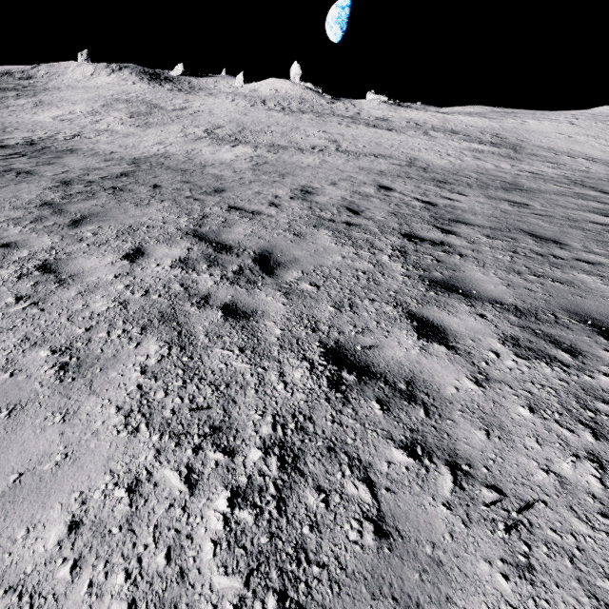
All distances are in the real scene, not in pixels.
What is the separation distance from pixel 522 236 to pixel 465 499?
6409mm

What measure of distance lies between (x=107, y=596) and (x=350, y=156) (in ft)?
64.1

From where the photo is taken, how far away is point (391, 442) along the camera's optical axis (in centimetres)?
192

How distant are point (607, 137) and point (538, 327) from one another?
39.4 meters

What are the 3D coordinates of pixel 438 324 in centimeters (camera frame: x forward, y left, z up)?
(315, -138, -21)

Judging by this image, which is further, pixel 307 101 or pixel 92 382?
pixel 307 101

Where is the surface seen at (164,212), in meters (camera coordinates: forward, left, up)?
(6.63, 3.06, 2.00)

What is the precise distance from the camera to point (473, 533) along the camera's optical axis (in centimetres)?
149

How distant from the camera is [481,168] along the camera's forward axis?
52.0 feet

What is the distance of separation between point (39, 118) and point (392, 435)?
140 ft

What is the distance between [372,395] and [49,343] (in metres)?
2.78

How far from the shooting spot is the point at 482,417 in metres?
2.12

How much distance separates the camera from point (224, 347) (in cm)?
267

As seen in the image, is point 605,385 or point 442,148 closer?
point 605,385

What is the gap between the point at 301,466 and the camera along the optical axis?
175 cm

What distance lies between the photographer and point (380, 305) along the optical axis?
345 centimetres

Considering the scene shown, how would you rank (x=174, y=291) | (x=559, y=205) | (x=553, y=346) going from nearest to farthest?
(x=553, y=346)
(x=174, y=291)
(x=559, y=205)

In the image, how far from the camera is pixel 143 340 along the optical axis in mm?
2730

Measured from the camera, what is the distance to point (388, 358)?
104 inches

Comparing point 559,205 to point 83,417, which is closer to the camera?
point 83,417

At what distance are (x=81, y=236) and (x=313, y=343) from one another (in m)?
4.74

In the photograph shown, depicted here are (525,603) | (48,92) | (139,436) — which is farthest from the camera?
(48,92)

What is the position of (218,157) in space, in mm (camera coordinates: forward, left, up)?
(16141, 4565, 7793)
